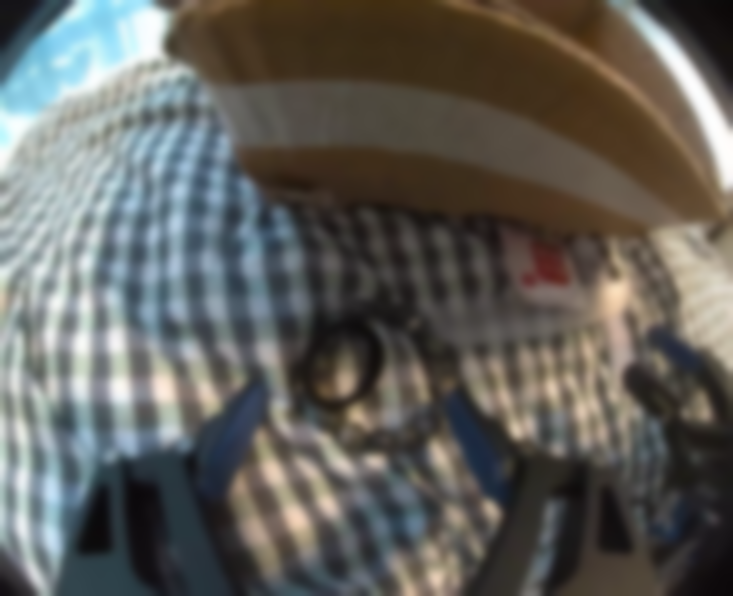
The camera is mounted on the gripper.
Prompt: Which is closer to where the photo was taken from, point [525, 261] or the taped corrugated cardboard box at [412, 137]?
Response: the taped corrugated cardboard box at [412, 137]

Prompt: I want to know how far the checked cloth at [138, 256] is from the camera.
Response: 10.9 centimetres

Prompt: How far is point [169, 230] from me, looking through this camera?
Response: 11.2 centimetres

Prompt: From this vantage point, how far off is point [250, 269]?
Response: 11.2 centimetres

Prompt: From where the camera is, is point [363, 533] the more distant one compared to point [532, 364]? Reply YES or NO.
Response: NO

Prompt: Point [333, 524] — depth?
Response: 8.9 centimetres

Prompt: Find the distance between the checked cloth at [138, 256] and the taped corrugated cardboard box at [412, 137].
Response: 13.5 centimetres

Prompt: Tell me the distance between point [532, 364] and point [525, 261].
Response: 5.8 centimetres

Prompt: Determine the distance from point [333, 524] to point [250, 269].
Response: 11.1 centimetres

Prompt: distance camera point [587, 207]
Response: 9.5 centimetres

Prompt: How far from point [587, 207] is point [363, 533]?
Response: 18.2 centimetres

